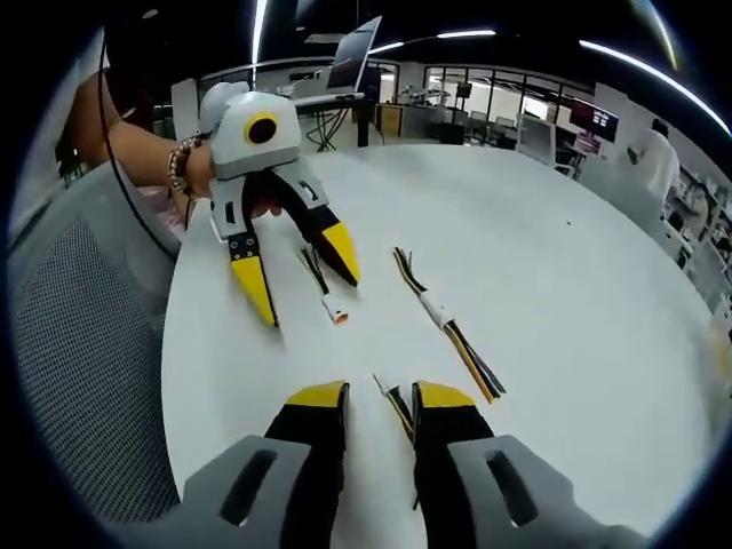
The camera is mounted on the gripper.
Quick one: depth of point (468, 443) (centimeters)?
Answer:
roughly 6.5 cm
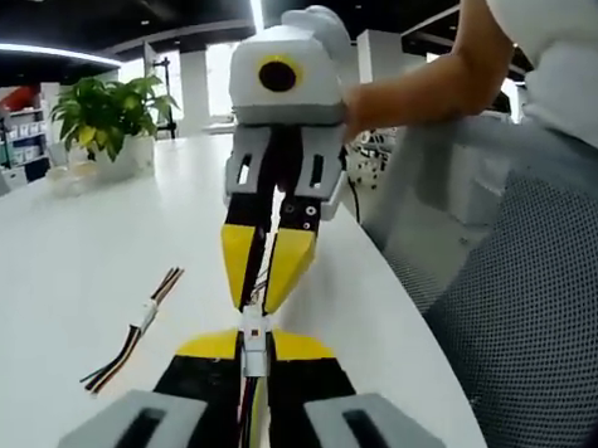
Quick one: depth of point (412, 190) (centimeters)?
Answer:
roughly 29.9 cm
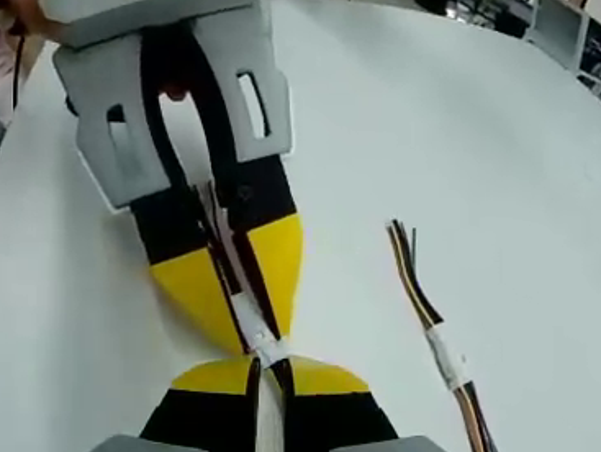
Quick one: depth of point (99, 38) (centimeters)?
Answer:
roughly 9.0 cm
